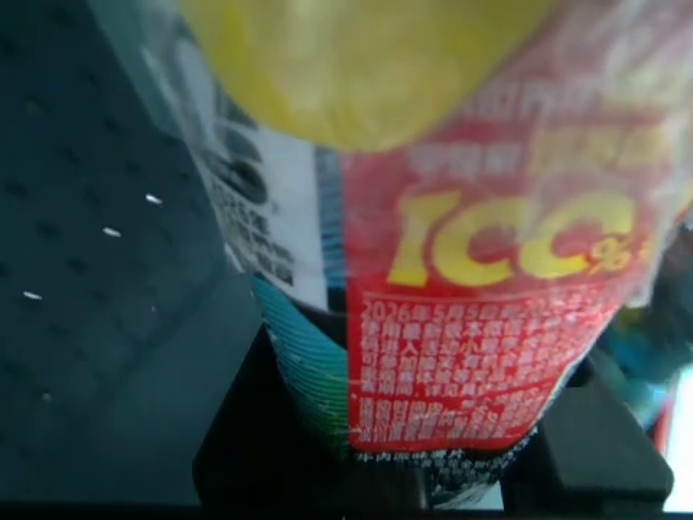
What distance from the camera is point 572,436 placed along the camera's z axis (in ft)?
0.231

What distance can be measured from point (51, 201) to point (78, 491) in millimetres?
152

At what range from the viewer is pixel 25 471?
0.811 feet

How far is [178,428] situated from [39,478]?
0.071 metres

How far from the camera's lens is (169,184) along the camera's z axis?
0.272 metres

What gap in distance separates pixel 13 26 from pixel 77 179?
0.223 ft

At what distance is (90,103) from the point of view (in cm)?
21.9

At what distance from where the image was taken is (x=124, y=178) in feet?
0.813

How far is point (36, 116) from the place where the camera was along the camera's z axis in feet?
0.664

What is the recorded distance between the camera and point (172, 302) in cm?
30.3

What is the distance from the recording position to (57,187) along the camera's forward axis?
0.221m

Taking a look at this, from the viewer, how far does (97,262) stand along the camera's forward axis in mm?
251

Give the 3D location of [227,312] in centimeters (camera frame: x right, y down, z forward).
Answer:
(-8.0, 3.6, 32.2)

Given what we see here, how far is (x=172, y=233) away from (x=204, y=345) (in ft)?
0.245

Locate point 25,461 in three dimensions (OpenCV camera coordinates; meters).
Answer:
(-0.166, 0.104, 0.246)

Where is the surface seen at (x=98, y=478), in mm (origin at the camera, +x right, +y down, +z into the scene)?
(-133, 118, 255)

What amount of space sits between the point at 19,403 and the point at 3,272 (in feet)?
0.233

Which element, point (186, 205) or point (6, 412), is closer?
point (6, 412)

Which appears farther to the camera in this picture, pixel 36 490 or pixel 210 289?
pixel 210 289

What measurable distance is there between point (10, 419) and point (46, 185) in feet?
0.387
